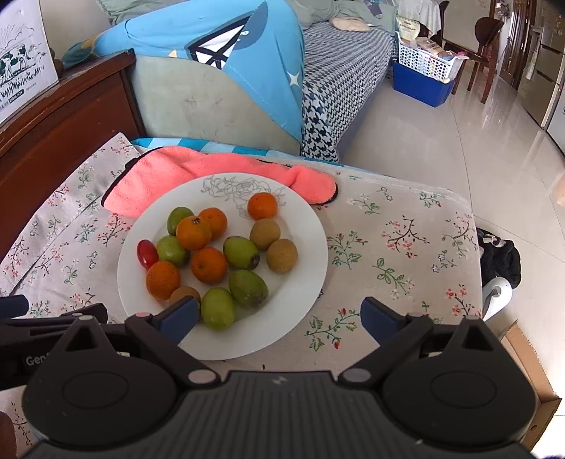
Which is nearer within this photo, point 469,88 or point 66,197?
point 66,197

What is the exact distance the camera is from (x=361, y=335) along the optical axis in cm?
20.3

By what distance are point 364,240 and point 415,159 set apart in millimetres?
872

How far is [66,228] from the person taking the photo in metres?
0.30

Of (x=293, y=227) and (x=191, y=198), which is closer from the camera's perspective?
(x=293, y=227)

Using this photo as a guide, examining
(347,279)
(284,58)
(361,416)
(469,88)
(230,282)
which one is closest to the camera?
(361,416)

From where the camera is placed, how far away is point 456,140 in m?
1.05

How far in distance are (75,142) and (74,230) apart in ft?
0.49

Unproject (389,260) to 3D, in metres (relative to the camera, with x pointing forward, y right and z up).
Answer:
(0.248, 0.112, -0.022)

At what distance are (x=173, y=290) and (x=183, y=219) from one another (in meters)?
0.06

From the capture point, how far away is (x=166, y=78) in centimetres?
34.8

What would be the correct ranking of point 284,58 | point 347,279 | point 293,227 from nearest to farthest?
point 347,279 → point 293,227 → point 284,58

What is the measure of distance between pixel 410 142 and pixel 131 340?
4.009ft

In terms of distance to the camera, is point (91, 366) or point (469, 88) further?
point (469, 88)

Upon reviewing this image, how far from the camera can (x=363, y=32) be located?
41.23 inches

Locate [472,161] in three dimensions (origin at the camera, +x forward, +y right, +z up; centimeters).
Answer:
(93.6, 89.8, 35.3)

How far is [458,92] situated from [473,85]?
1.214 ft

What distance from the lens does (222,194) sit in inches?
11.32

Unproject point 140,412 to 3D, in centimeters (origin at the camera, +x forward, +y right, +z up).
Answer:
(4.0, -2.8, -3.6)

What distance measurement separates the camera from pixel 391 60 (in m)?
1.30

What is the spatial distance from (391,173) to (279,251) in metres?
0.81

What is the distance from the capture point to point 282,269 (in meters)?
0.23

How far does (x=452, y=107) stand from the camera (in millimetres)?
1332
